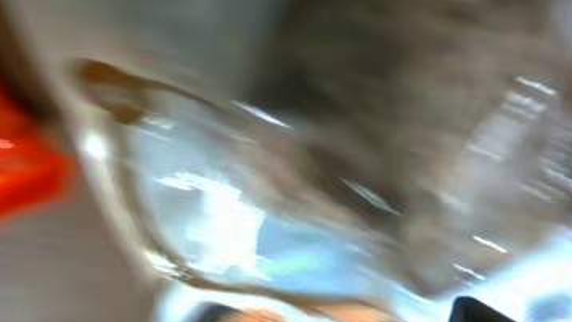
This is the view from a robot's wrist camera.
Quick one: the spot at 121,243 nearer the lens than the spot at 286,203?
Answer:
no
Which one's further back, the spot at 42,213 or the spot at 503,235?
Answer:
the spot at 42,213
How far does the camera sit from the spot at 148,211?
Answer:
approximately 0.150 m
